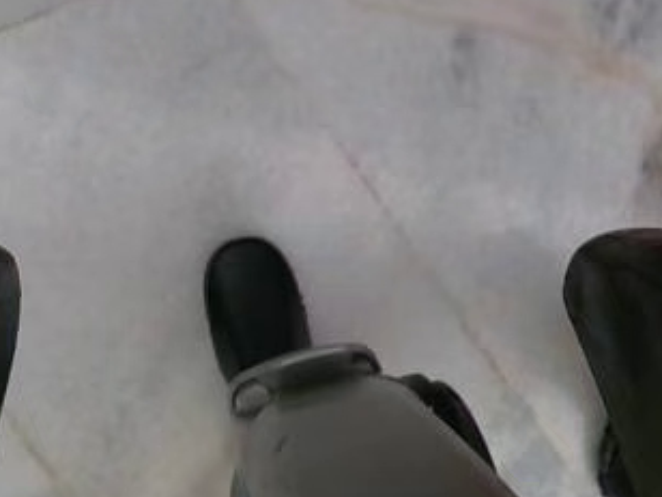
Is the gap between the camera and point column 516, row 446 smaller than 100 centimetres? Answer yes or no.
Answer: yes
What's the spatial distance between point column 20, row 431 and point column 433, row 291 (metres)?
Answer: Close to 0.322 metres.
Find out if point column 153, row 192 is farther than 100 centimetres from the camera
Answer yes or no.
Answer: no
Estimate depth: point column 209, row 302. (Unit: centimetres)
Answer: 63.1 centimetres, roughly.
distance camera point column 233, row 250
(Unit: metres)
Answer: The camera is 0.633 metres from point column 233, row 250.
